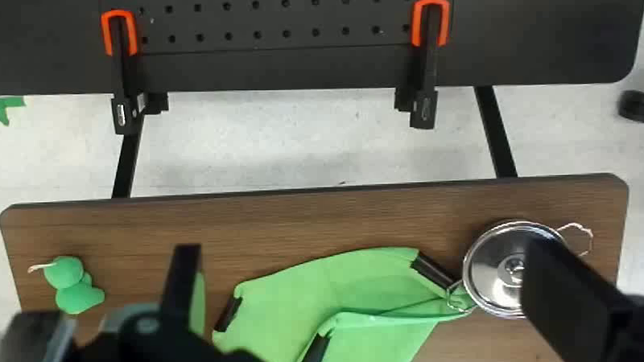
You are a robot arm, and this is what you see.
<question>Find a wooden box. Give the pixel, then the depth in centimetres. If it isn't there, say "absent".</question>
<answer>absent</answer>
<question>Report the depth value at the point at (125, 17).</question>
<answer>50.3 cm</answer>
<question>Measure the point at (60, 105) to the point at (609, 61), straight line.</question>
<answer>105.7 cm</answer>
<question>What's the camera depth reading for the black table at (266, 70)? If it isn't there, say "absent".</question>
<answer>52.6 cm</answer>
